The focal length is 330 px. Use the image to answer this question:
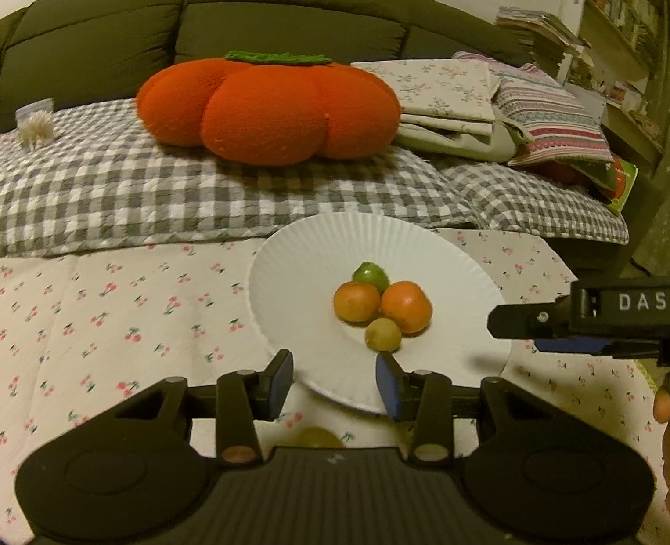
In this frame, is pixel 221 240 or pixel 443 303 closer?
pixel 443 303

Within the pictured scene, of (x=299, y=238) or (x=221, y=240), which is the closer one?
(x=299, y=238)

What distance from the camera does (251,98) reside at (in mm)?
281

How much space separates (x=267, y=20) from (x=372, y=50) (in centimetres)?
27.5

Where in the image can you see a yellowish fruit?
(383, 333)

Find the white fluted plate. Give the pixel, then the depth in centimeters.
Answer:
(304,258), 28.2 centimeters

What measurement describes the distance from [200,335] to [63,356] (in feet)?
0.401

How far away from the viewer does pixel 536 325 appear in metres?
0.146

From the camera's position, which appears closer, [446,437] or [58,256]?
[446,437]

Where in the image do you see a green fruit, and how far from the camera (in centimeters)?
(371, 275), 27.4 centimeters

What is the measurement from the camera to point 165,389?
0.084 m

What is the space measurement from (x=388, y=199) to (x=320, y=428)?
11.02 inches

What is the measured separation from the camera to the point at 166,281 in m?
0.263

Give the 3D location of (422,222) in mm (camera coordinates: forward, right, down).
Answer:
(376, 103, -60)

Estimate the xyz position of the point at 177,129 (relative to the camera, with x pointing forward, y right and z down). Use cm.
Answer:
(29.1, -16.4, -15.1)

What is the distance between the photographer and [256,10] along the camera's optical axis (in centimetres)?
59.9

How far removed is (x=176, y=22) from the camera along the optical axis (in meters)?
0.568

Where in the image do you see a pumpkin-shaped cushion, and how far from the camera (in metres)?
(268, 108), 0.285 metres

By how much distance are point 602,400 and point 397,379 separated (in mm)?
290

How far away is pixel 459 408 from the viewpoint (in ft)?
0.300

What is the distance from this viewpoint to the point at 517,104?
0.528 m

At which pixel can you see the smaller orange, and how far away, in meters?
(355, 301), 0.246 meters

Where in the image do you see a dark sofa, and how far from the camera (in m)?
(294,25), 0.633 m
